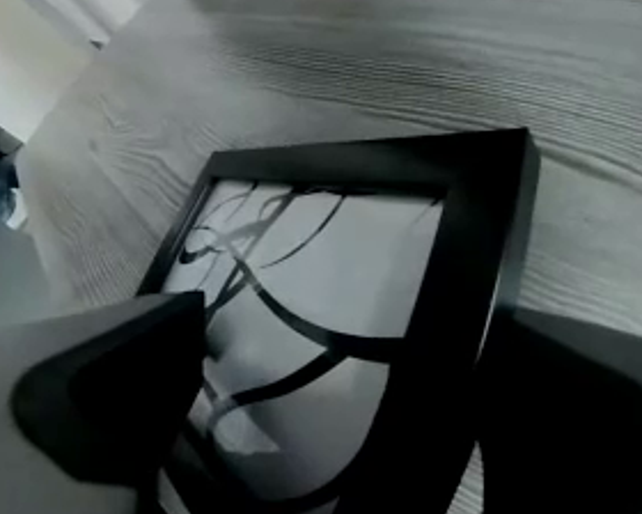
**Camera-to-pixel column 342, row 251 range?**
Pixel column 342, row 251 sits about 123mm away.

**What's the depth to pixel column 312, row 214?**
128mm, roughly.

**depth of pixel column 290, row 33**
Looks like 200mm.

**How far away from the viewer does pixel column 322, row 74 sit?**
The depth is 172mm.

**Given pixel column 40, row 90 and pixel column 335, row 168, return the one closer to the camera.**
I'd say pixel column 335, row 168.

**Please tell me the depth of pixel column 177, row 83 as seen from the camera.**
Somewhere near 240mm.

